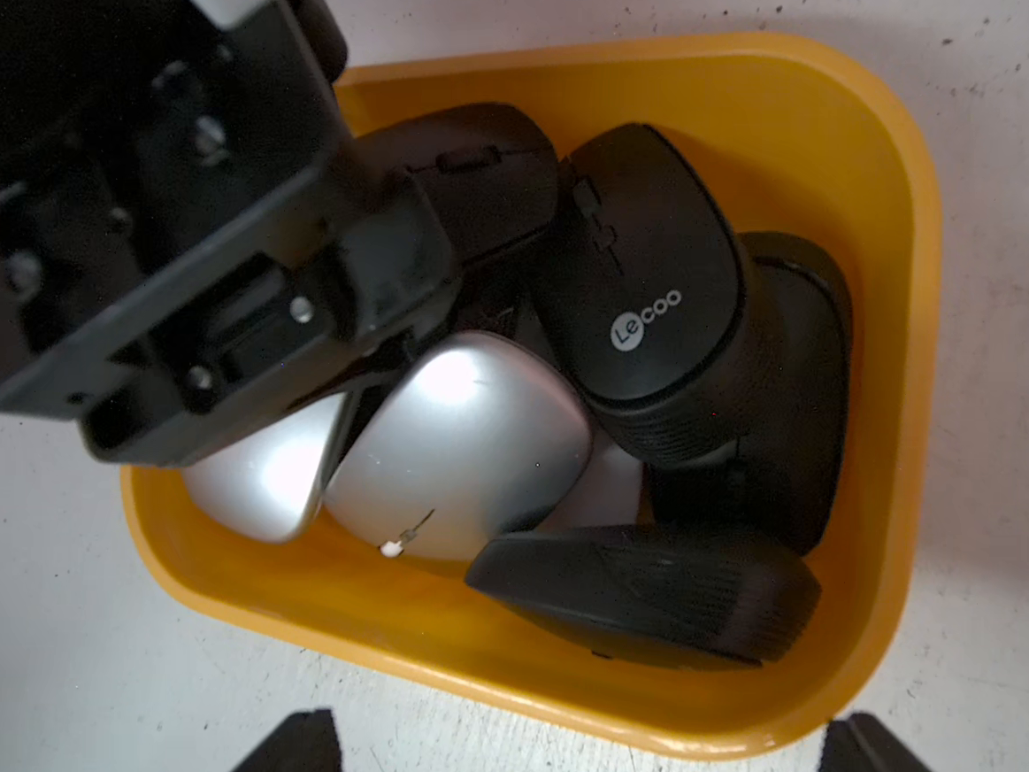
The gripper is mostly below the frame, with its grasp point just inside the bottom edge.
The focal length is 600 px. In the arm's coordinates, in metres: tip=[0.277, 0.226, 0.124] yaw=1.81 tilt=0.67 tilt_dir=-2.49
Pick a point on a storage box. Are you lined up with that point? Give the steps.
Storage box: at (925, 266)
Going straight down, the gripper lands at: (663, 664)
Error right in the picture ≈ 0.061 m
Error up in the picture ≈ 0.086 m
Picture right, in the arm's axes = (cos(yaw), sin(yaw)) = (cos(1.81), sin(1.81)) = (-0.237, 0.972)
Picture up, in the arm's axes = (-sin(yaw), cos(yaw)) = (-0.972, -0.237)
Move = error right × picture right + error up × picture up = 0.061 × (-0.237, 0.972) + 0.086 × (-0.972, -0.237) = (-0.098, 0.039) m
Target = tip + move = (0.277, 0.226) + (-0.098, 0.039) = (0.179, 0.265) m
Distance to move = √((-0.098)² + 0.039²) = 0.105 m
Lined up (within 0.02 m)? 0.105 ≥ 0.02, so no
